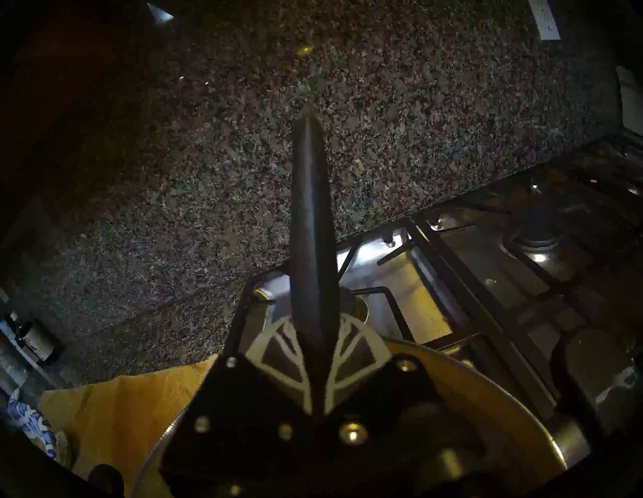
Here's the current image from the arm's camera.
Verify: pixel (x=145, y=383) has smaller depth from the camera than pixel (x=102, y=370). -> Yes.
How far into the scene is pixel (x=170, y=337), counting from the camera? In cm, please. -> 44.3 cm.
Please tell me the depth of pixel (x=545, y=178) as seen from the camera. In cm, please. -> 36.3 cm.
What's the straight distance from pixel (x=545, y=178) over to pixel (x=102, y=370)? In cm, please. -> 94.7 cm.
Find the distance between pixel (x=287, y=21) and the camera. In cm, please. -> 30.7 cm.
